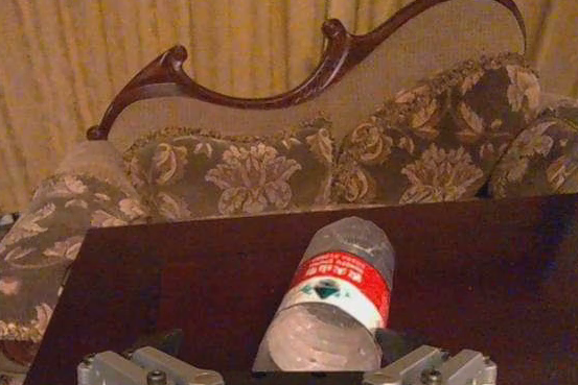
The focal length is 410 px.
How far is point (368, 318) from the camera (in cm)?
22.5
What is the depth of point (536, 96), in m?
1.407
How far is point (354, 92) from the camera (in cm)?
153.3
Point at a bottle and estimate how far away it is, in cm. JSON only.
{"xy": [332, 309], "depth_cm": 22.2}
